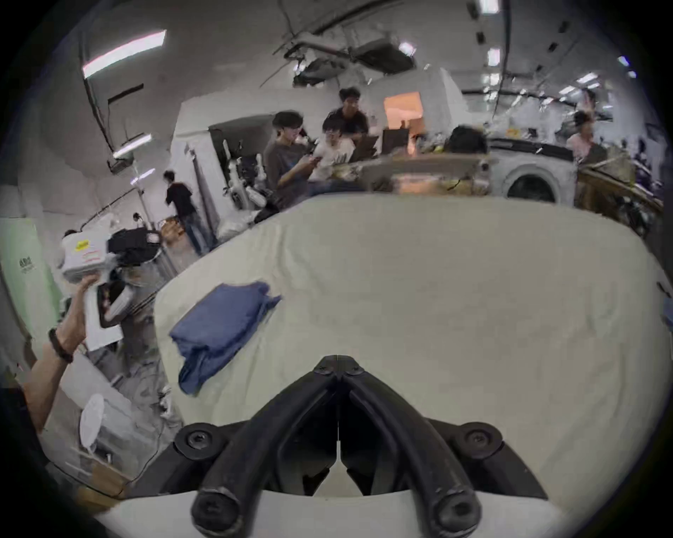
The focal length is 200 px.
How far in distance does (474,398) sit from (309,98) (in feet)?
20.57

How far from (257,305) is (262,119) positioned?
16.936 ft

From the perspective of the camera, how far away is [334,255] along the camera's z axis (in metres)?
0.50

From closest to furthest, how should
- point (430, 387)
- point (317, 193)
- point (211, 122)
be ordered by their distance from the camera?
1. point (430, 387)
2. point (317, 193)
3. point (211, 122)

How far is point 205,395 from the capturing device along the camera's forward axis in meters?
0.23

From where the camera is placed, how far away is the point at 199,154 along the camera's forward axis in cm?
288.2

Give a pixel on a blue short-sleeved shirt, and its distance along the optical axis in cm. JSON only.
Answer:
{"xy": [222, 329], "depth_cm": 32.8}

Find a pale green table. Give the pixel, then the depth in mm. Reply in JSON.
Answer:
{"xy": [437, 293], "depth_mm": 308}

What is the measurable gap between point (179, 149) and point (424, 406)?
4.63 m

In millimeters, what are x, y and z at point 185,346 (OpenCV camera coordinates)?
(-287, 147, 290)

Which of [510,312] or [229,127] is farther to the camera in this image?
[229,127]

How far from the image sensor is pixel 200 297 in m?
0.49

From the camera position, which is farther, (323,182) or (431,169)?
(323,182)

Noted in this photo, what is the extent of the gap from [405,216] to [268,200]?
256.6cm

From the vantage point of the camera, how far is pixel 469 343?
0.21 metres

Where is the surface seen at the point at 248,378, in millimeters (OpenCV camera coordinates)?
(-130, 161, 250)

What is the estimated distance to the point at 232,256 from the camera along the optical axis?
69.3 cm

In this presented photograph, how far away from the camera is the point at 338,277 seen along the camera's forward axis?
0.42m

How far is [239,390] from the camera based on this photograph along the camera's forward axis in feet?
0.76
